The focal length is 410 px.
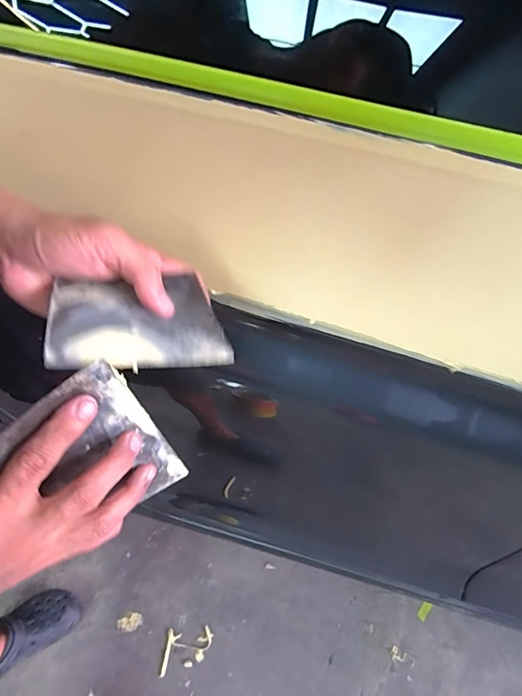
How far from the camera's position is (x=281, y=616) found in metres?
0.94

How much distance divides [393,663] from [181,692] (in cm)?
46.0

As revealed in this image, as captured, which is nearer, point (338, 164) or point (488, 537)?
point (338, 164)

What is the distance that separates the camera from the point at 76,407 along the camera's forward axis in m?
0.27

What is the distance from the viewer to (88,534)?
0.937 feet

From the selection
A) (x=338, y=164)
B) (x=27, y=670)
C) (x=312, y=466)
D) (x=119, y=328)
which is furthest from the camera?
(x=27, y=670)

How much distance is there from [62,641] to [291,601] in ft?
1.70

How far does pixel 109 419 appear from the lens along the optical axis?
0.29 m

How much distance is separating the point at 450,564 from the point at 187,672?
61.0cm

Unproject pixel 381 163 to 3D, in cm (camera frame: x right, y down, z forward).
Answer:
(9.5, -14.4, 32.6)

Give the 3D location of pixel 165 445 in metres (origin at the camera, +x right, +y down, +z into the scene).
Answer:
(-0.077, 0.079, 0.333)

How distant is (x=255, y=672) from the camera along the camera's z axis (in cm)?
85.7

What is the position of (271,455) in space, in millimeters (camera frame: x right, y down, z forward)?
(20, 207, 787)

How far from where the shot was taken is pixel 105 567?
995mm

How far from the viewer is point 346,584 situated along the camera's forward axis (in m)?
0.99

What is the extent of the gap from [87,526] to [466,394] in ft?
1.13

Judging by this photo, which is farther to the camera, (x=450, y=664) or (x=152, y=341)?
(x=450, y=664)

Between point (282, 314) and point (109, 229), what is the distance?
17.3 centimetres

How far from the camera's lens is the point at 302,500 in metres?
0.77

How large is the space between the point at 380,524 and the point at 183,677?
55.3cm

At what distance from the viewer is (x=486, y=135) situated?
0.31 metres

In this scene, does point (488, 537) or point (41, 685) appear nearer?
point (488, 537)

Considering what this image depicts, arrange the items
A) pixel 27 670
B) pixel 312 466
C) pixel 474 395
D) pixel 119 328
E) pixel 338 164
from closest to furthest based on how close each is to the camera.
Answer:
pixel 119 328 < pixel 338 164 < pixel 474 395 < pixel 312 466 < pixel 27 670
